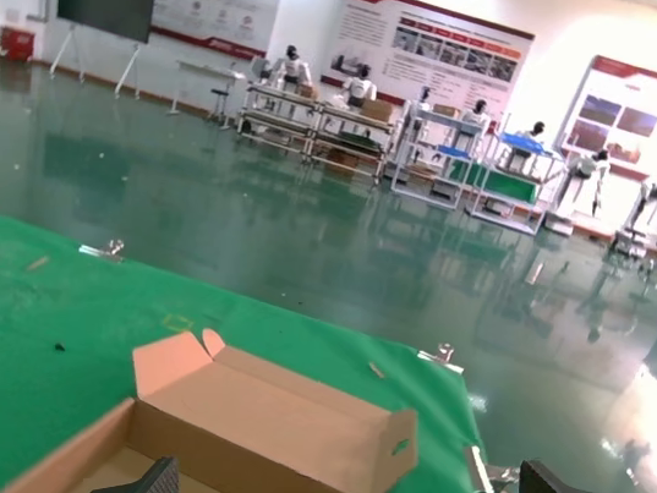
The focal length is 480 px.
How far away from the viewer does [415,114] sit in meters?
5.985

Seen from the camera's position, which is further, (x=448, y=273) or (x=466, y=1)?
(x=466, y=1)

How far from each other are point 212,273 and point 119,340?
7.155 feet

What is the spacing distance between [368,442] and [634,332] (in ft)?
13.720

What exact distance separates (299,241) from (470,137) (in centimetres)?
335.0

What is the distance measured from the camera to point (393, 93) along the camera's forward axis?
631.0 cm

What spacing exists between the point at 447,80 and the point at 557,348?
13.474 ft

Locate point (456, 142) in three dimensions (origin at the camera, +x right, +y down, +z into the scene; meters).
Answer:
(1.585, -1.282, 5.998)

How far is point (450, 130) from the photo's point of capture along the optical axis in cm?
601.8

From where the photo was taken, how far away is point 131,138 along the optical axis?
15.908 ft

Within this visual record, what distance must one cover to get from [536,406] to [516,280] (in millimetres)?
1965

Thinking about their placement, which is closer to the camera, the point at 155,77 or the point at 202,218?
the point at 202,218

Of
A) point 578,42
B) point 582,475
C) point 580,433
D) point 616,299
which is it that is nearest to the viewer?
point 582,475

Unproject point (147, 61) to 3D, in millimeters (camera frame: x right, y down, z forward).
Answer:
(-2530, -2579, 6720)

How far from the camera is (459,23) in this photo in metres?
6.027

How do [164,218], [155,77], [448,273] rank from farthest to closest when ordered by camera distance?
[155,77] → [448,273] → [164,218]

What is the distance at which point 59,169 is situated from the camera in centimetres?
353.0

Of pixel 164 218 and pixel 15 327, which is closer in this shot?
pixel 15 327

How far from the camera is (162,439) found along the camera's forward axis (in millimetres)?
419

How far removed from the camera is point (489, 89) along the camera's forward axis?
6.110 meters

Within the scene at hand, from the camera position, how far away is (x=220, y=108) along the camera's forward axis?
6.689 metres

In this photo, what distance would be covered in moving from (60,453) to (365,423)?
313 millimetres

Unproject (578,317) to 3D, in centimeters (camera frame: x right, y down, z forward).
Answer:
(198.1, 56.4, 379.5)
